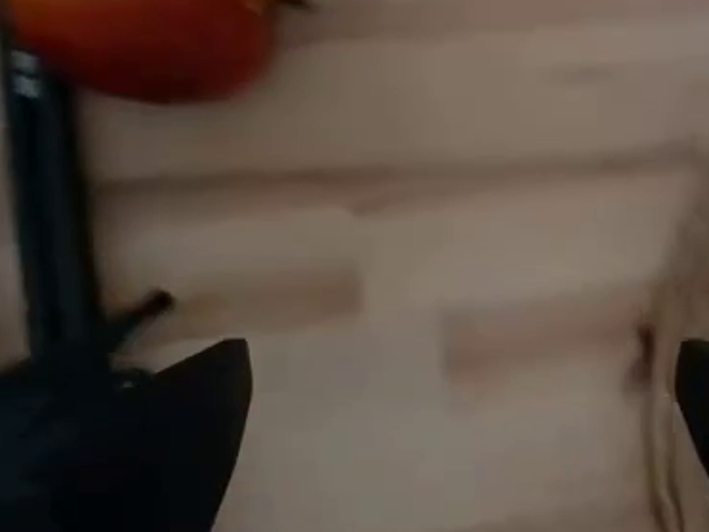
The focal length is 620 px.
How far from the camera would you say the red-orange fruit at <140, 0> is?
19.0 cm.
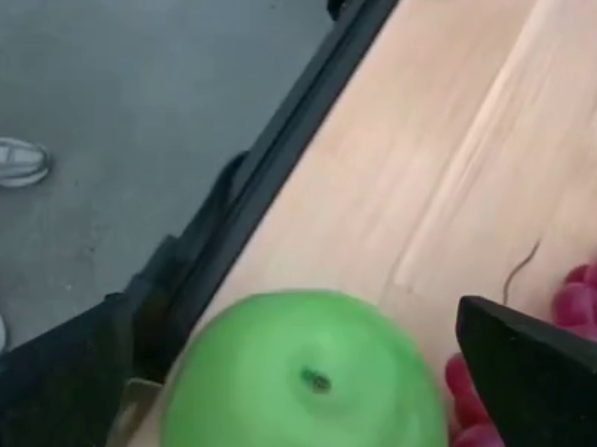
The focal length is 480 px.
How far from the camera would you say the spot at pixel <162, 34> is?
103.0 cm.
